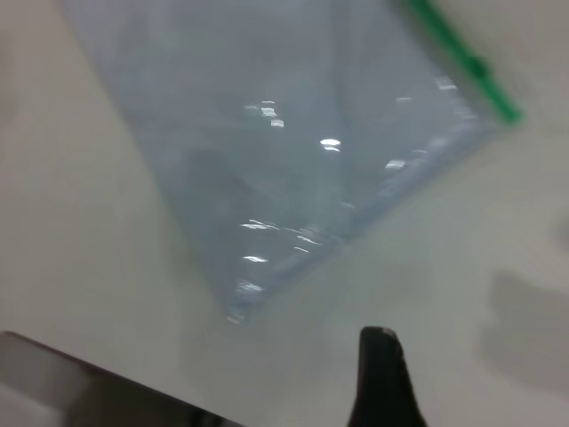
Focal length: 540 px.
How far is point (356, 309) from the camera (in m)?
0.355
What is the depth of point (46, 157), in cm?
48.0
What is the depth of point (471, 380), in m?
0.322
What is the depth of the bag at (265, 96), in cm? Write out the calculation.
Actual span ≈ 21.7 cm
Endpoints: (147, 161), (402, 22)
Apparent span = √((402 − 147)² + (161 − 22)²) = 290 px
Depth = focal length × actual span ÷ apparent span = 540 × 21.7 ÷ 290 = 40.4 cm
